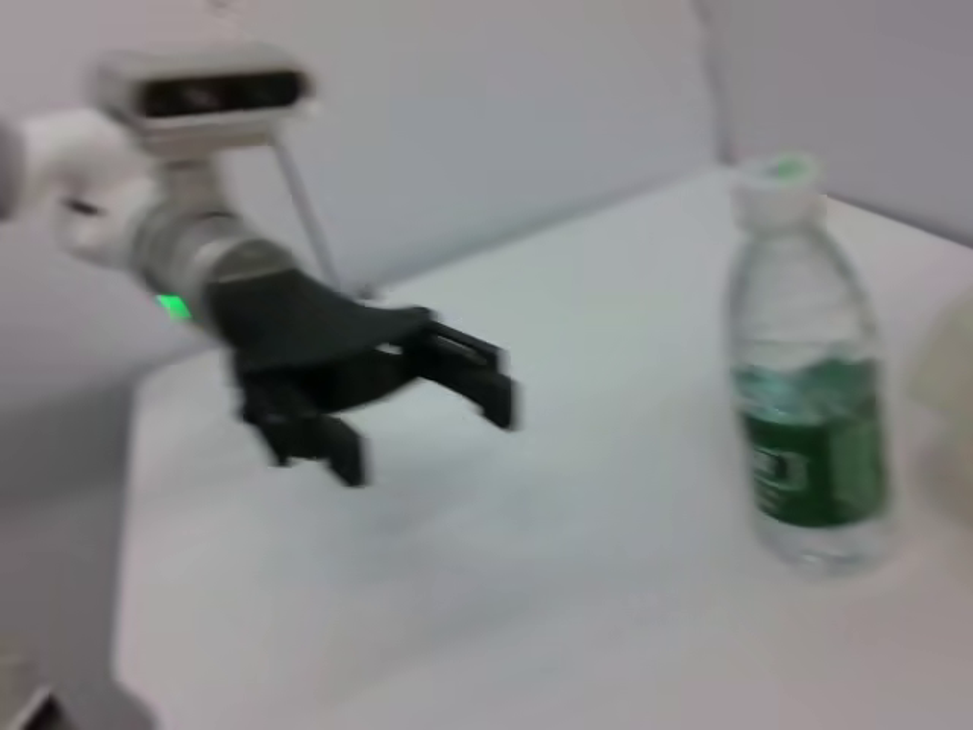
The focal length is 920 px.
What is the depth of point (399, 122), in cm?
81.8
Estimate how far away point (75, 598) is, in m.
0.903
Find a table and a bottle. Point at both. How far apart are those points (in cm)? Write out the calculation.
Table: pixel (576, 607), depth ≈ 43.1 cm
Bottle: pixel (797, 397), depth ≈ 37.5 cm
Gap across the image ≈ 13.1 cm
Depth gap = 43.1 − 37.5 = 5.6 cm
Straight-line distance = √(gap across the image² + depth gap²) = √(13.1² + 5.6²) = 14.2 cm
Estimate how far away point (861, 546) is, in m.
0.411
